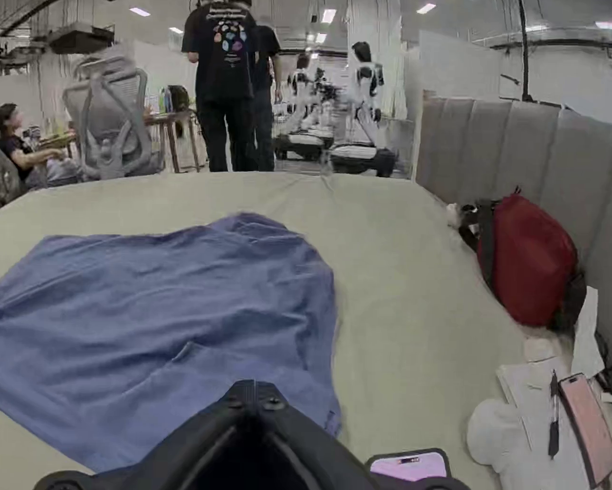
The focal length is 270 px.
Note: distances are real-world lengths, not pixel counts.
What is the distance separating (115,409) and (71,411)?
0.178ft

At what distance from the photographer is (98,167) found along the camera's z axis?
113.7cm

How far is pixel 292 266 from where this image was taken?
446mm

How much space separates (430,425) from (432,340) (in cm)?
12.6

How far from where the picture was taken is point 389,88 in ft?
8.98

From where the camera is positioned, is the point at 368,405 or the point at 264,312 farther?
the point at 264,312

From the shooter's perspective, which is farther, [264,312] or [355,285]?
[355,285]

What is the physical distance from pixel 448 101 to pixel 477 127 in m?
0.15

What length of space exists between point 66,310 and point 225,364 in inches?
10.56

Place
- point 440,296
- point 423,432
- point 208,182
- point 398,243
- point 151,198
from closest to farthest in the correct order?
point 423,432 < point 440,296 < point 398,243 < point 151,198 < point 208,182

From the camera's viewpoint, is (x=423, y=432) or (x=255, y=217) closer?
(x=423, y=432)

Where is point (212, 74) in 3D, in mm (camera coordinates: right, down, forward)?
(-541, -1096, 1436)

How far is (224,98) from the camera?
151.5cm

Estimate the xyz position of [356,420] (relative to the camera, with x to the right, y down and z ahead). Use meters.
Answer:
(0.055, 0.166, 0.223)

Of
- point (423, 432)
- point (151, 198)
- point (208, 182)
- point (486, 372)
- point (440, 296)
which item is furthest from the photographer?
point (208, 182)

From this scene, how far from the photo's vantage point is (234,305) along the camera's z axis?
0.35m

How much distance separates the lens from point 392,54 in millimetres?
2426

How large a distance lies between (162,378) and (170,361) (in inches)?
0.94

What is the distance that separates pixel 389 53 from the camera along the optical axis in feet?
8.28

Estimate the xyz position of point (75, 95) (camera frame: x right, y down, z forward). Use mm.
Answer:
(-1142, -828, 909)

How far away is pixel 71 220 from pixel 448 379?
918 millimetres

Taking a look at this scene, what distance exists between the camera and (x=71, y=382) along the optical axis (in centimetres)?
19.2

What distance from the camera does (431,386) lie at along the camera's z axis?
0.856 ft
